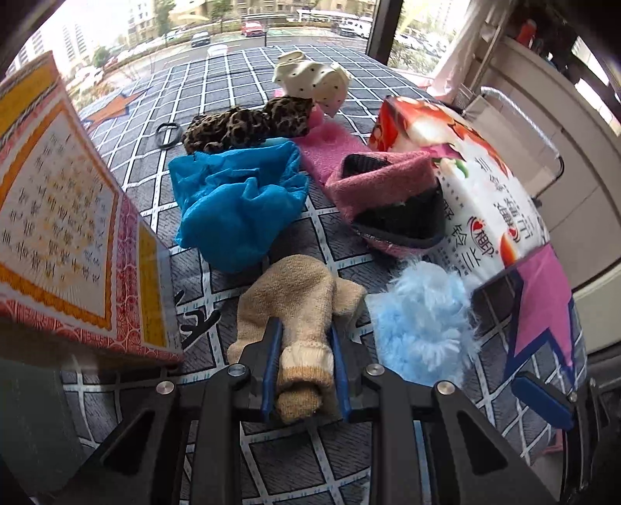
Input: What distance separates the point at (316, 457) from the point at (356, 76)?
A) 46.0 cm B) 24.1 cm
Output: A
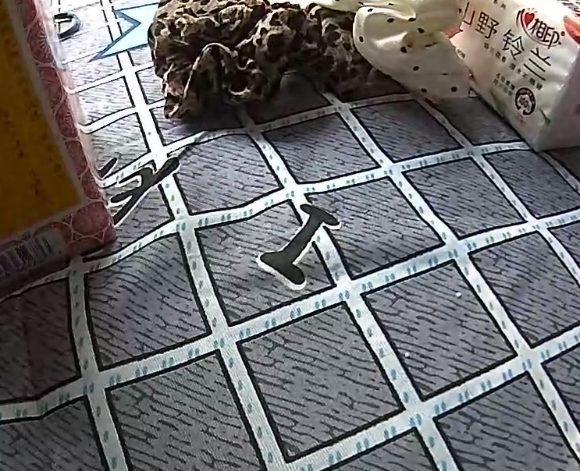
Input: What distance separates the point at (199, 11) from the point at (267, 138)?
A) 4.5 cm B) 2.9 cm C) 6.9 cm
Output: C
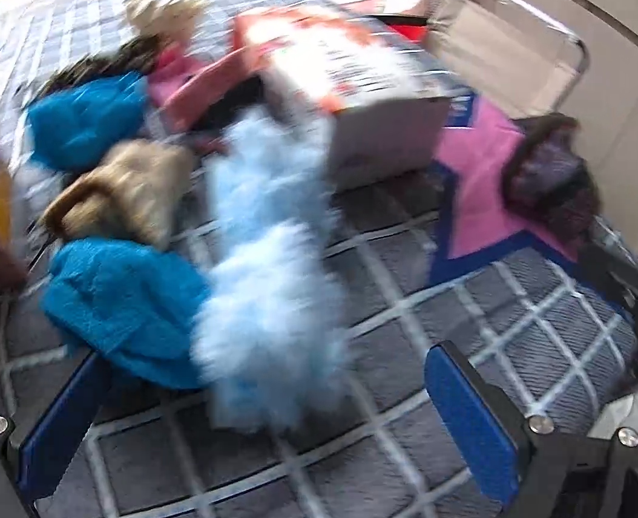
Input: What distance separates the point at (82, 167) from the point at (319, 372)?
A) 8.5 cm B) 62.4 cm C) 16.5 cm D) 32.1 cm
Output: C
